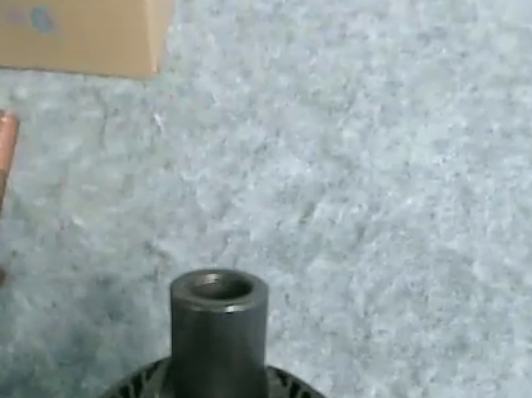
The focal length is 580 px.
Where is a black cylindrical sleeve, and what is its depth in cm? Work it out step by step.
Position in the image: (217, 344)
Edges: (172, 367), (264, 367)
Apparent span = 264 - 172 = 92 px
True span ~ 1.8 cm
Distance from the camera = focal length * true span / apparent span = 580 * 1.8 / 92 = 11.3 cm
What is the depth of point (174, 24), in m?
0.240
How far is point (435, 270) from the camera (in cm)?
19.1
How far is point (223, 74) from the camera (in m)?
0.228
